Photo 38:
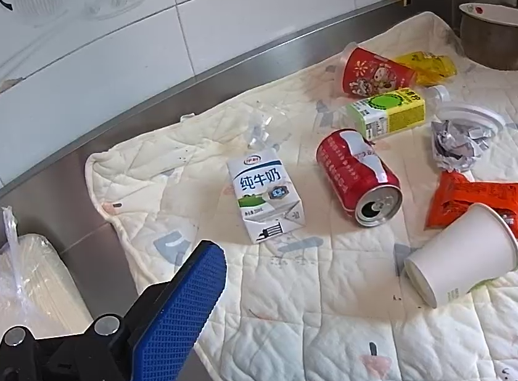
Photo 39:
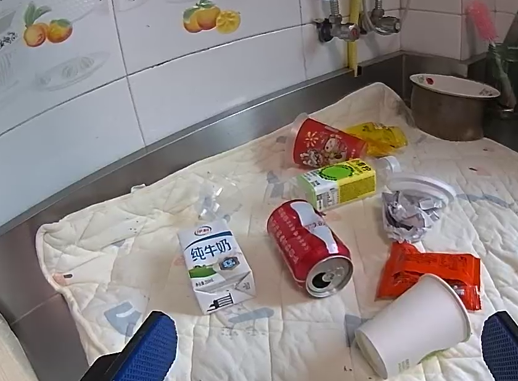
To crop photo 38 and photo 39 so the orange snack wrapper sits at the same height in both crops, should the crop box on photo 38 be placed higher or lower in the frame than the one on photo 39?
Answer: higher
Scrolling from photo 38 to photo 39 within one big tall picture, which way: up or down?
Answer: up
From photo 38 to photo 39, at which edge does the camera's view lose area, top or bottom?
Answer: bottom
